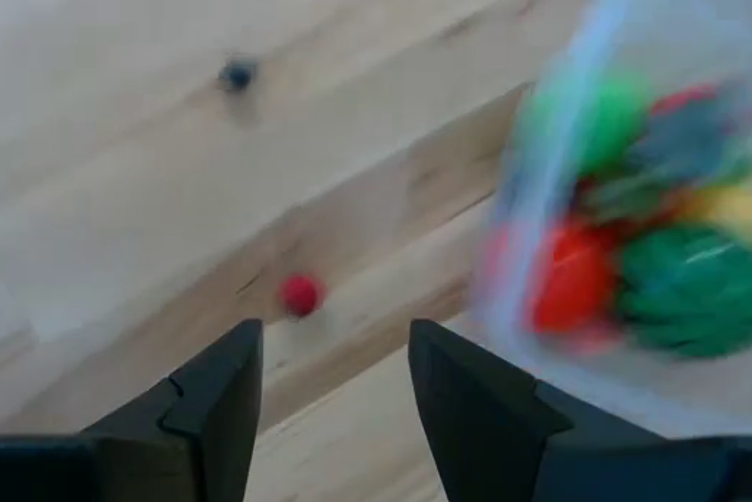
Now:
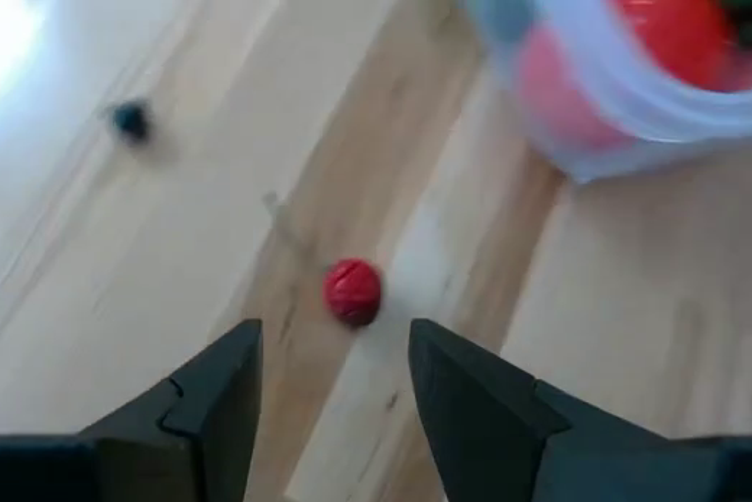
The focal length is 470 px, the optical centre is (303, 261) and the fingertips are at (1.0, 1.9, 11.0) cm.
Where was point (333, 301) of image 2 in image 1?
[283, 294]
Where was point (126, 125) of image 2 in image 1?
[236, 79]
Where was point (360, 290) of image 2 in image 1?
[304, 297]
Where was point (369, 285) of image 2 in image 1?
[311, 297]
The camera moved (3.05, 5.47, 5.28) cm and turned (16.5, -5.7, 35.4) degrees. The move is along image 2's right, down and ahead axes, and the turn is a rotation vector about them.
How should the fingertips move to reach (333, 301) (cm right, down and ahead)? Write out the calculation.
Same point in image 1: (283, 294)
Lens distortion: small
Without the rotation = (283, 294) rotated by (-16.5, 5.7, -35.4) degrees = (394, 420)
Parallax in y = 420 − 301 = 119 px
Pixels from centre = 420 − 261 = 159 px
Depth = (focal length × move down − pixels from centre × move ahead) / parallax = (470 × 5.47 − 159 × 5.28) / 119 = (2570.9 − 839.52) / 119 = 1731.38 / 119 = 14.5 cm
Right of the camera = (x − centre x) × depth / focal length = (333 − 303) × 14.5 / 470 = 0.9 cm
Down from the camera = (y − centre y) × depth / focal length = (301 − 261) × 14.5 / 470 = 1.2 cm
Offset = (right, down, depth) − fingertips = (0.9, 1.2, 14.5) − (1.0, 1.9, 11.0) = (-0.1, -0.7, 3.5) cm
Between the fingers? no
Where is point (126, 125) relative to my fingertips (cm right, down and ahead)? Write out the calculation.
Same point in image 1: (236, 79)
Lens distortion: small
Without the rotation = (236, 79) rotated by (-16.5, 5.7, -35.4) degrees = (235, 269)
Parallax in y = 269 − 125 = 144 px
Pixels from centre = 269 − 261 = 8 px
Depth = (focal length × move down − pixels from centre × move ahead) / parallax = (470 × 5.47 − 8 × 5.28) / 144 = (2570.9 − 42.24) / 144 = 2528.66 / 144 = 17.6 cm
Right of the camera = (x − centre x) × depth / focal length = (126 − 303) × 17.6 / 470 = -6.6 cm
Down from the camera = (y − centre y) × depth / focal length = (125 − 261) × 17.6 / 470 = -5.1 cm
Offset = (right, down, depth) − fingertips = (-6.6, -5.1, 17.6) − (1.0, 1.9, 11.0) = (-7.6, -7.0, 6.6) cm
Between the fingers? no
